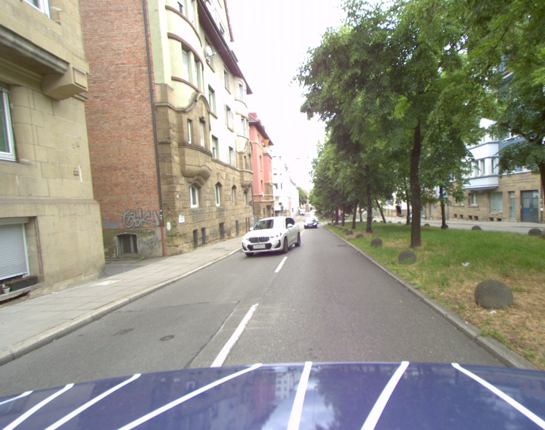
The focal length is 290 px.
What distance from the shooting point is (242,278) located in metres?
8.41

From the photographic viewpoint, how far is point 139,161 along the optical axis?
14259mm

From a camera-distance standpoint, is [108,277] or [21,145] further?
[108,277]

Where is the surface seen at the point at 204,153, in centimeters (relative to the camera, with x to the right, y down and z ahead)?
(-358, -336, 1627)

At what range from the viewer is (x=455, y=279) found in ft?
24.0

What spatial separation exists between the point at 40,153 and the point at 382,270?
9.24m

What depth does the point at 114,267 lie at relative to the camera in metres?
13.4

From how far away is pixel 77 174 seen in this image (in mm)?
8821

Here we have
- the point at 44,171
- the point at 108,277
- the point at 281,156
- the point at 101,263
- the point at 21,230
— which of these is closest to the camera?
the point at 21,230

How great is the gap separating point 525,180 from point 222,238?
25.7m

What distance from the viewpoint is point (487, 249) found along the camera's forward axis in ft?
24.7

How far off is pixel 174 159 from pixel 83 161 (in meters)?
5.38

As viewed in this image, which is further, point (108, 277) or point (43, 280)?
point (108, 277)

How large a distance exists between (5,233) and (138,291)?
9.71 ft

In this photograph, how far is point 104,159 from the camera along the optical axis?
14482 mm

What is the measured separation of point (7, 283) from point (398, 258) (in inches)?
389

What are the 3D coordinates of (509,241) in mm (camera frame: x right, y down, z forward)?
(8563, 944, 9243)

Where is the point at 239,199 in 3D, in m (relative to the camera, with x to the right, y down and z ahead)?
(-2.76, -1.36, 25.65)

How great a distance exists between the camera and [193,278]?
9.54 metres

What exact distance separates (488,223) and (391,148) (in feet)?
82.2

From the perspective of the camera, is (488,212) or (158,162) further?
(488,212)

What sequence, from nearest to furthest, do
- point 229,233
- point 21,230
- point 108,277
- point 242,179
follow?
point 21,230 < point 108,277 < point 229,233 < point 242,179

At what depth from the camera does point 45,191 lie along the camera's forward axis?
7.86 metres
